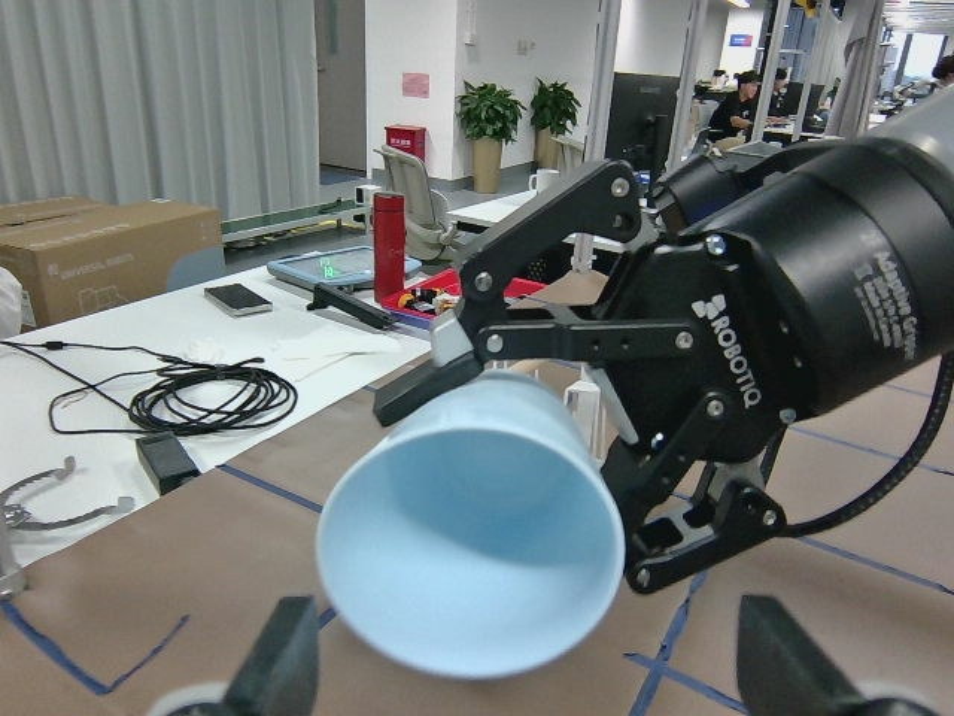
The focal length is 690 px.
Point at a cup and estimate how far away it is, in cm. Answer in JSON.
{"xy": [470, 546], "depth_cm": 22.0}
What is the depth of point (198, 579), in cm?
57.5
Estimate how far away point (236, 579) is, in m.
0.580
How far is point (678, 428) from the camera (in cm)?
23.5
